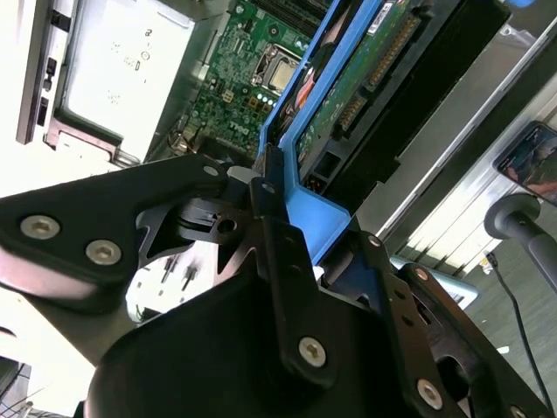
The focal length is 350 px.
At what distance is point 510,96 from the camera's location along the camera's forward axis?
26.9cm

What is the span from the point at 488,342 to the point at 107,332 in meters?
0.097

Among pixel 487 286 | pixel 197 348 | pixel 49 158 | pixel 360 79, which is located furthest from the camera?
pixel 487 286

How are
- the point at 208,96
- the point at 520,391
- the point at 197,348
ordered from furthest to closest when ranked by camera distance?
the point at 208,96 > the point at 520,391 > the point at 197,348

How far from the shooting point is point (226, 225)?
0.107 m

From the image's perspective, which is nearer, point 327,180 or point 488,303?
point 327,180

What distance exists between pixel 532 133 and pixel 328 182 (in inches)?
18.08

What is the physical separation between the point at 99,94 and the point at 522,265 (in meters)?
1.966

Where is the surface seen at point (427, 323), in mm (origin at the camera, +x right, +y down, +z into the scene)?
(45, 35, 104)

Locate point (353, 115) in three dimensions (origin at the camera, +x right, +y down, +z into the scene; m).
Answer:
(0.025, -0.031, 0.115)

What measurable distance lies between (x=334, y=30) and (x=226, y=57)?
0.809ft

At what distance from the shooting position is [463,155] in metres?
0.296

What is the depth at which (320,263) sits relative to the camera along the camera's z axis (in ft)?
0.440

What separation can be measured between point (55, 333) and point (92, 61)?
0.896 ft

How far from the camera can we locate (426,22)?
9.8 cm

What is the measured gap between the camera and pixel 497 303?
1.822 meters

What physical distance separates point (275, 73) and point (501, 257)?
169.4cm

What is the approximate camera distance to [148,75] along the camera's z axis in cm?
27.6

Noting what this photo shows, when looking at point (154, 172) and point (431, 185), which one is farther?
point (431, 185)

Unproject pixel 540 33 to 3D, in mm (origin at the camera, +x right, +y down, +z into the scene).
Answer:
(195, -130, 254)

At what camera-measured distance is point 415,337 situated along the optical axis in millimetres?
81

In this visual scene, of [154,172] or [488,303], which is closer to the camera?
[154,172]

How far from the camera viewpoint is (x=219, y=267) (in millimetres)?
106
